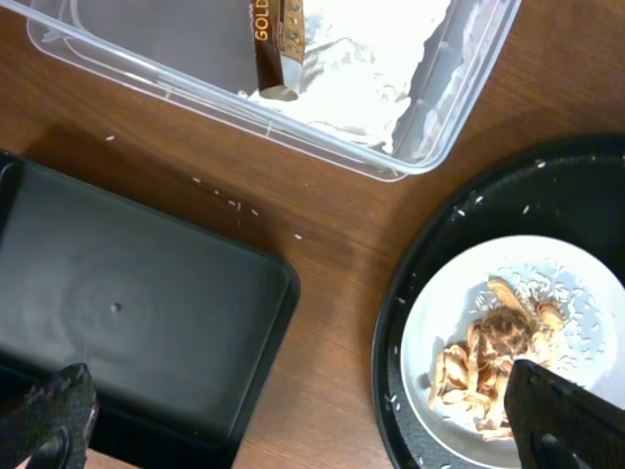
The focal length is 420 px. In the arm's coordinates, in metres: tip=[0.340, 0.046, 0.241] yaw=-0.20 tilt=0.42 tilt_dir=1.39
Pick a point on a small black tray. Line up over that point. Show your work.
Small black tray: at (67, 278)
Spot straight below the gripper: (305, 266)
Offset right in the image ≈ -0.196 m
Offset up in the image ≈ -0.012 m
Image right, in the arm's axes = (cos(yaw), sin(yaw)) = (cos(-0.20), sin(-0.20)) = (0.980, -0.199)
Image up, in the arm's axes = (-sin(yaw), cos(yaw)) = (0.199, 0.980)
Move = offset right × image right + offset up × image up = -0.196 × (0.980, -0.199) + (-0.012) × (0.199, 0.980) = (-0.194, 0.027) m
New position = tip + move = (0.340, 0.046) + (-0.194, 0.027) = (0.146, 0.073) m
Distance to move = √((-0.194)² + 0.027²) = 0.196 m
Already lined up (within 0.02 m)? 0.196 ≥ 0.02, so no
